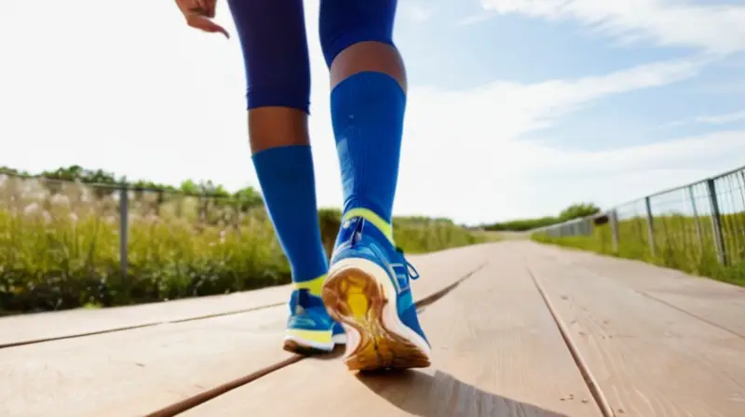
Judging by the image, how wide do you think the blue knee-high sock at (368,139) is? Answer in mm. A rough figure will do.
around 90 millimeters
